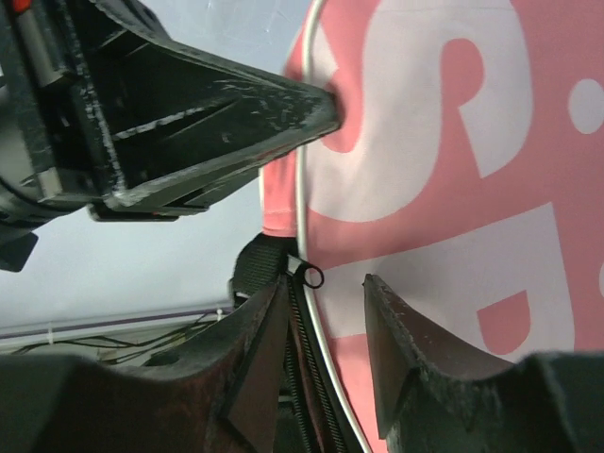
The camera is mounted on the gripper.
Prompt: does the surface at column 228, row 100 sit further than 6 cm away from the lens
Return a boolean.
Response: True

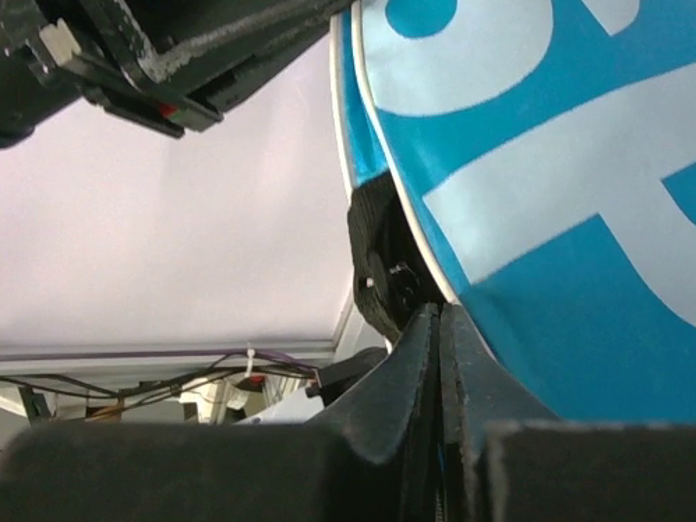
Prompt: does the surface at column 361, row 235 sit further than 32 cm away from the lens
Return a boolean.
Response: False

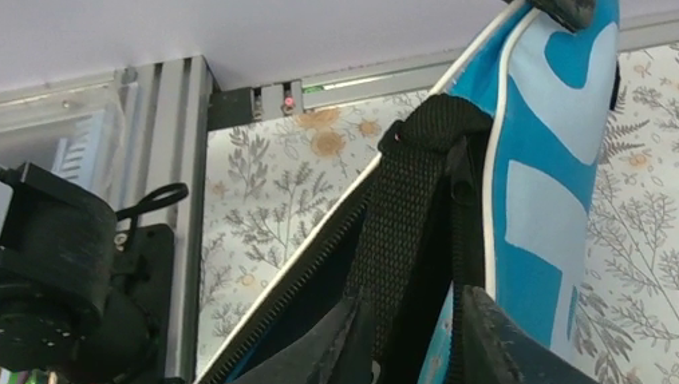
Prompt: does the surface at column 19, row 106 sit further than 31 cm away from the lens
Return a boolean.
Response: True

